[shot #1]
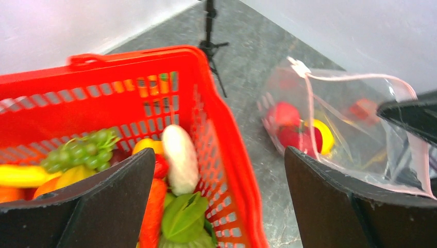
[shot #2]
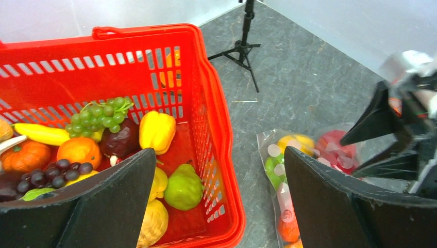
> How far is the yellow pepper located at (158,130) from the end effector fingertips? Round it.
0.32 m.
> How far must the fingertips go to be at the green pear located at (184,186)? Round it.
0.26 m.
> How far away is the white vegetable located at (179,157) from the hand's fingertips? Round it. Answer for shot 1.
0.22 m.
